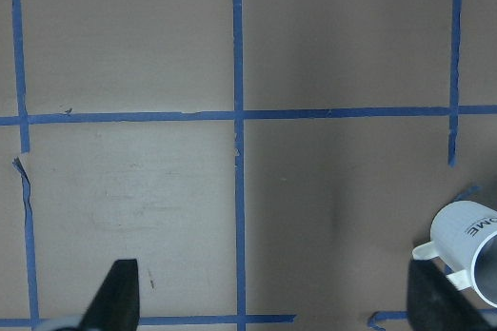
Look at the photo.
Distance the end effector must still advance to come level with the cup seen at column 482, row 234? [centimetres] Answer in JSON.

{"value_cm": 25.4}

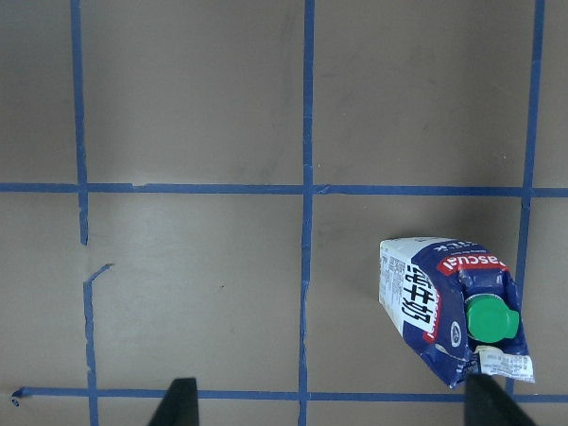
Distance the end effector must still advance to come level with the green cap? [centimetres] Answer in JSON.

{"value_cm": 13.7}

